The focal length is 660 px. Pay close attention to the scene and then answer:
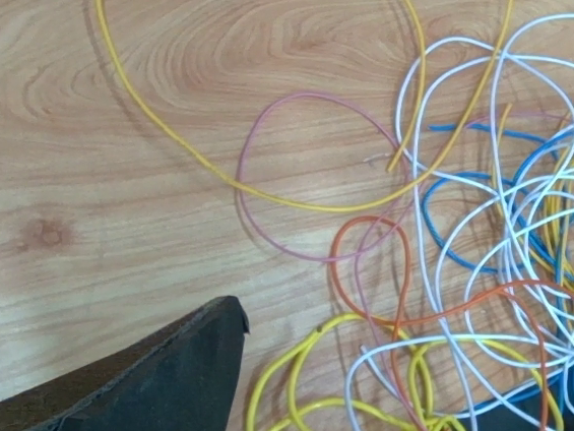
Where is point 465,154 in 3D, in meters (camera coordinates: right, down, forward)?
(0.084, -0.029, 0.301)

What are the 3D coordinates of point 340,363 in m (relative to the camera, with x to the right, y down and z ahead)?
(0.022, 0.060, 0.268)

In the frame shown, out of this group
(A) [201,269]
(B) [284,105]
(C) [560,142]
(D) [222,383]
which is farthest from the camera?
(C) [560,142]

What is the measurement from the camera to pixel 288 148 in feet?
0.914

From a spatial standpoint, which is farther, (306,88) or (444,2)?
(444,2)

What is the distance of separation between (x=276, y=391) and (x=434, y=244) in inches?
3.66

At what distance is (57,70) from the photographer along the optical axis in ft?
0.856

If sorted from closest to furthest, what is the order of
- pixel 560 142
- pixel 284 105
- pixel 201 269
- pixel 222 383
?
pixel 222 383 < pixel 201 269 < pixel 284 105 < pixel 560 142

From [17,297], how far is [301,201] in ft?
0.348

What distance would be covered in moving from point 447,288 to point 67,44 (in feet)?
0.583

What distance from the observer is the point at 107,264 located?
9.98 inches

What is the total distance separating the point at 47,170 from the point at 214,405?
5.86 inches

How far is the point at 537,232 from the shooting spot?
0.304 m

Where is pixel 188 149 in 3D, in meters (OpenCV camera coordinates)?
(-0.036, -0.025, 0.268)

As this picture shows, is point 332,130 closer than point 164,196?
No

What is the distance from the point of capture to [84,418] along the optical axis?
0.087 m

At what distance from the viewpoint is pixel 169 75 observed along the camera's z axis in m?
0.272

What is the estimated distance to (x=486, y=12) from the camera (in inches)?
12.53

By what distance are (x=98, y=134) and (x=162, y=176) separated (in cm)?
2.6

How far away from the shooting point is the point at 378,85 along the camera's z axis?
295 millimetres

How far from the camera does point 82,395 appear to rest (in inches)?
3.76

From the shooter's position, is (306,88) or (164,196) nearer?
(164,196)

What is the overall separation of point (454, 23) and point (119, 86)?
0.155m
